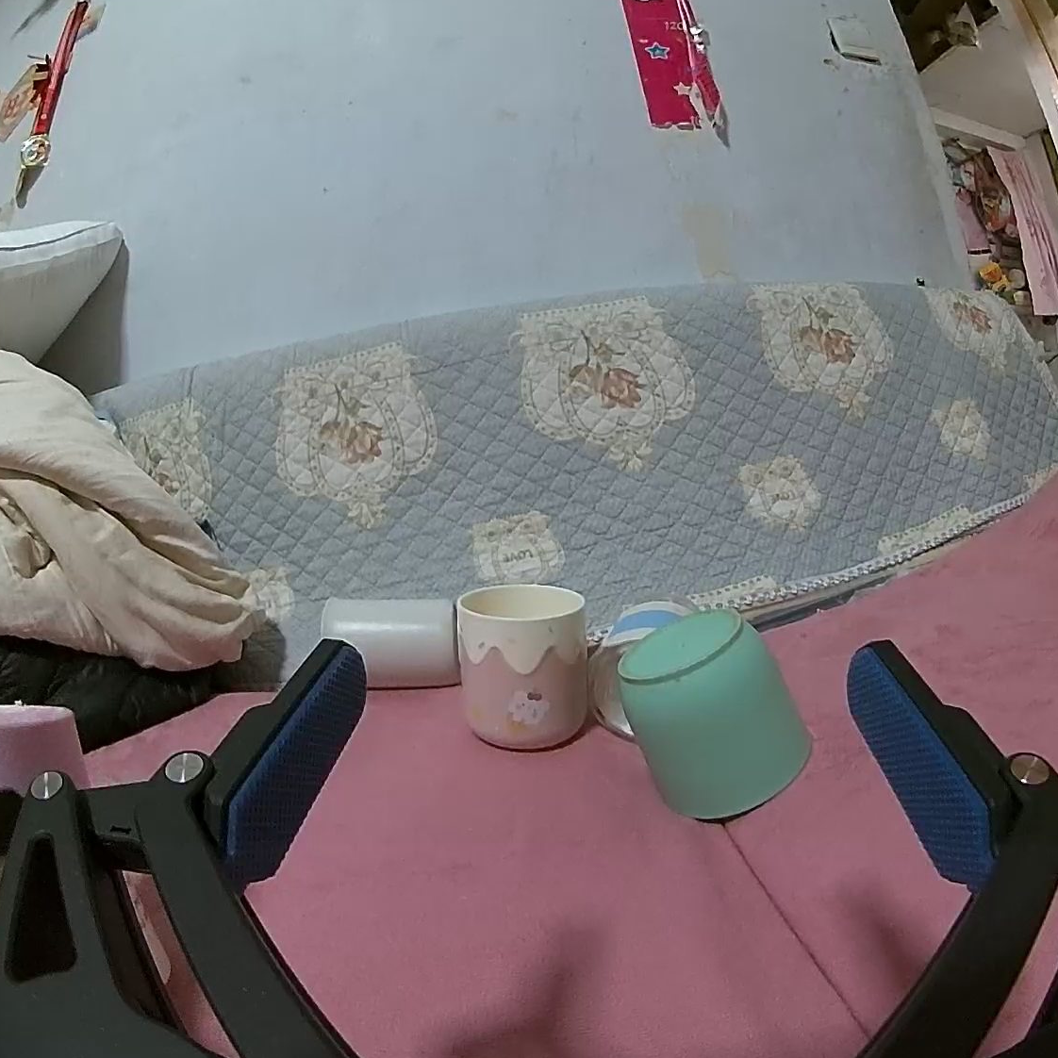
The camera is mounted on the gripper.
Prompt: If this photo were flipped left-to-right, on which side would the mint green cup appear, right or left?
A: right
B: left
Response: B

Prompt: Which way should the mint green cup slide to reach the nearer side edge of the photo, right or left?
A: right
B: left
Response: A

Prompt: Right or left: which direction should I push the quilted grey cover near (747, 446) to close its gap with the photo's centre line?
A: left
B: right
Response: A

